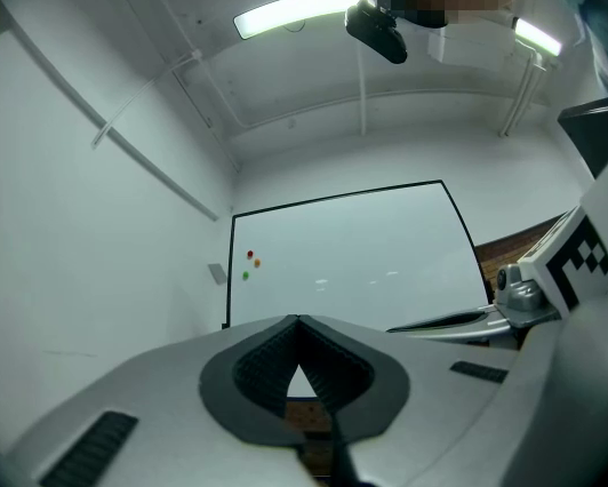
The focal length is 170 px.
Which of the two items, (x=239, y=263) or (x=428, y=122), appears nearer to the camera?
(x=239, y=263)

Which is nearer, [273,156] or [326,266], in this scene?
[326,266]

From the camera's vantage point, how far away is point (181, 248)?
116.5 centimetres

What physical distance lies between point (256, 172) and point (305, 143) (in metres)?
0.720

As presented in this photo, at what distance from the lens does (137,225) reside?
0.825m

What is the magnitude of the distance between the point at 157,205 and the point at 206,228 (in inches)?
21.08

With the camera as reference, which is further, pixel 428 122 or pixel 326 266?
pixel 428 122

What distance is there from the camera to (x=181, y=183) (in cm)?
116.8

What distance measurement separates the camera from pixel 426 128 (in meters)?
1.696

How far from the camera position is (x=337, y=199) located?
33.17 inches

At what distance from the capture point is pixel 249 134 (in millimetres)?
1756

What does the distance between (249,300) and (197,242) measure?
955mm

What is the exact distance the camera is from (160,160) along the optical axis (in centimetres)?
96.6

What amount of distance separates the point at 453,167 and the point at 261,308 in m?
2.246

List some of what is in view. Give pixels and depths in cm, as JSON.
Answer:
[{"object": "whiteboard", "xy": [353, 262], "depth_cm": 72.2}]

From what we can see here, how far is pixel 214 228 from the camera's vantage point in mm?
1603

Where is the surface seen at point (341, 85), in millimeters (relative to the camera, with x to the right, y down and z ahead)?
(418, -1697, 1420)

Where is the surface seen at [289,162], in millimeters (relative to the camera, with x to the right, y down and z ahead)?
(-166, -961, 1919)
